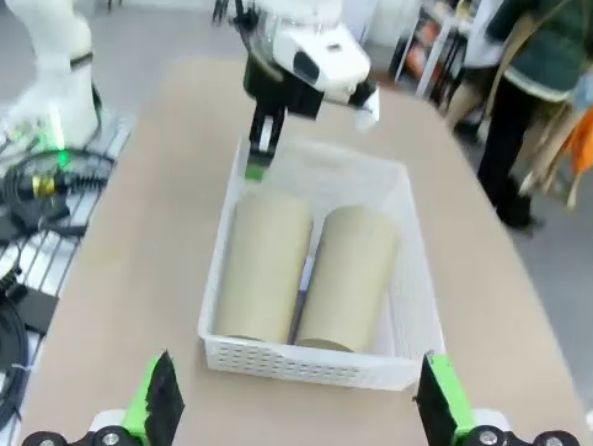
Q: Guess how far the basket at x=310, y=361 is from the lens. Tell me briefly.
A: Along the camera's viewing axis, the basket at x=310, y=361 is 35 centimeters out.
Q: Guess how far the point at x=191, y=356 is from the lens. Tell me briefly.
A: Along the camera's viewing axis, the point at x=191, y=356 is 40 centimeters out.
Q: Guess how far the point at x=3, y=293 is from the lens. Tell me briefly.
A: Along the camera's viewing axis, the point at x=3, y=293 is 51 centimeters out.
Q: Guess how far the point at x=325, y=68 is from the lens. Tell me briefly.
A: Along the camera's viewing axis, the point at x=325, y=68 is 38 centimeters out.
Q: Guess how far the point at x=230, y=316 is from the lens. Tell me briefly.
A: Along the camera's viewing axis, the point at x=230, y=316 is 36 centimeters out.
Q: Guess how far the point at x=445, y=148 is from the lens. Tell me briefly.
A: Along the camera's viewing axis, the point at x=445, y=148 is 82 centimeters out.
